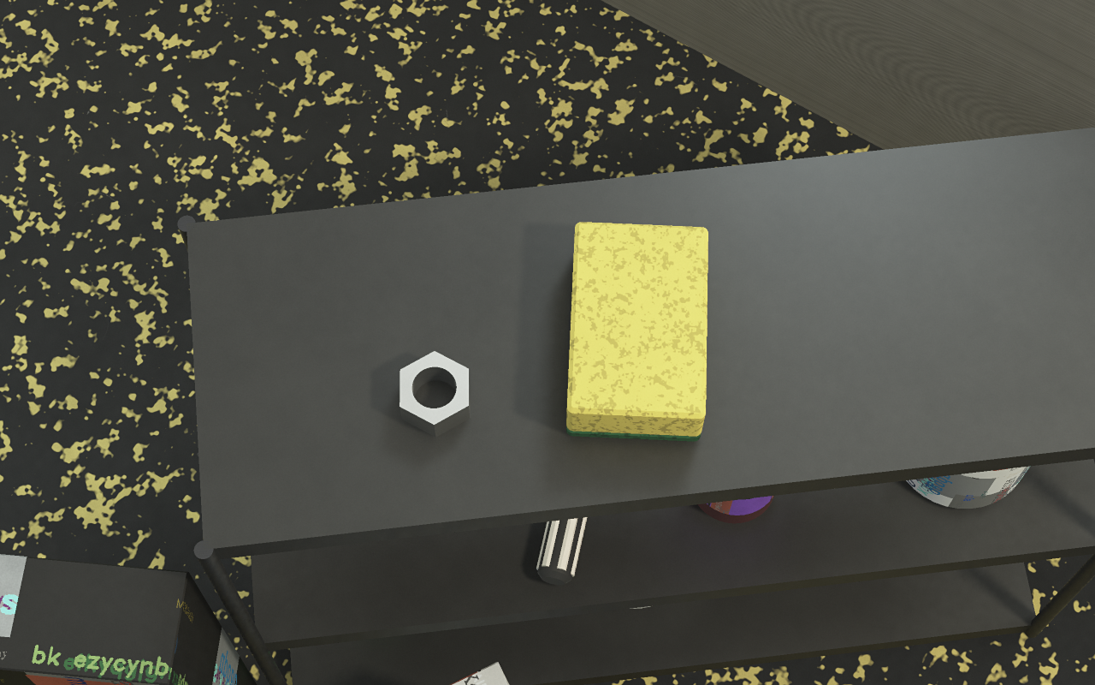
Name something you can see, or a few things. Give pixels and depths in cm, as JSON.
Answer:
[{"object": "sponge", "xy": [638, 332], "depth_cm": 87.9}]

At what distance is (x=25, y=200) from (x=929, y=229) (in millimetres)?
702

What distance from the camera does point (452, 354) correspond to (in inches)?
35.84

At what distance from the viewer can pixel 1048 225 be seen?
939mm

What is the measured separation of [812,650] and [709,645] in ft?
0.215

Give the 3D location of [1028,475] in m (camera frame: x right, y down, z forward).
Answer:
(0.272, 0.075, 1.074)

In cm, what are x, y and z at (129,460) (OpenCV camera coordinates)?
(-28.2, 7.9, 128.1)

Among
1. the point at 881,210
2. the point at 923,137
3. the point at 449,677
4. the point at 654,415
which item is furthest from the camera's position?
the point at 923,137

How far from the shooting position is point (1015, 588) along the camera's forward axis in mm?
1231

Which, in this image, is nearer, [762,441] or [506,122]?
[762,441]

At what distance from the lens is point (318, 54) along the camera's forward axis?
4.611 feet

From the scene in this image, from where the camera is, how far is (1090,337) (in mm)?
915

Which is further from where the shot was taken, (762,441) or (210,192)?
(210,192)

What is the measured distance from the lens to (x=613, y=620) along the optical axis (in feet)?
4.006

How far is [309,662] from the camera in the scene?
121.0 centimetres

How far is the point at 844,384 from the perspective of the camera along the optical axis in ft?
2.970

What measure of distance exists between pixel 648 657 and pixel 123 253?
46.8 centimetres
